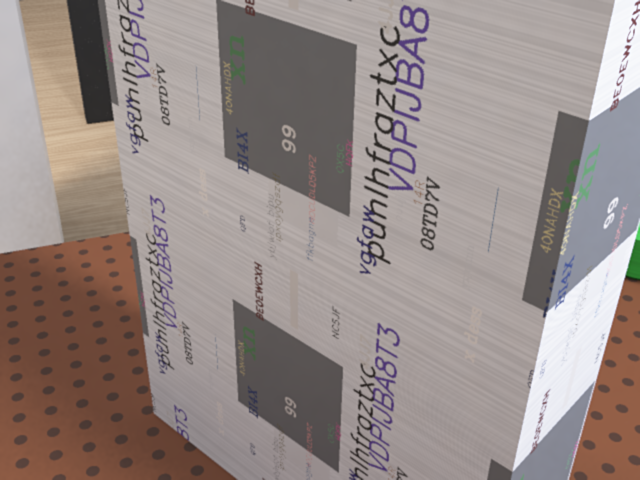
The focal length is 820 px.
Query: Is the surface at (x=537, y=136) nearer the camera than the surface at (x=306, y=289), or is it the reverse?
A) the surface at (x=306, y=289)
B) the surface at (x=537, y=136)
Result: B)
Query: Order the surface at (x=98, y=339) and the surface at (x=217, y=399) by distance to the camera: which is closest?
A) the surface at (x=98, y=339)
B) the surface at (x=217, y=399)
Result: B)
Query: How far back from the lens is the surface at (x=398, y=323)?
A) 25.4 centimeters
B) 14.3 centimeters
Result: A)
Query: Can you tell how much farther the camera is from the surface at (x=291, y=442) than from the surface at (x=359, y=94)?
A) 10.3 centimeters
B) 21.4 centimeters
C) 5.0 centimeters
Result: A)
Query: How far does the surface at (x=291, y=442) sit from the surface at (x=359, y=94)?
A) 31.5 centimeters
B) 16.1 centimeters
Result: B)
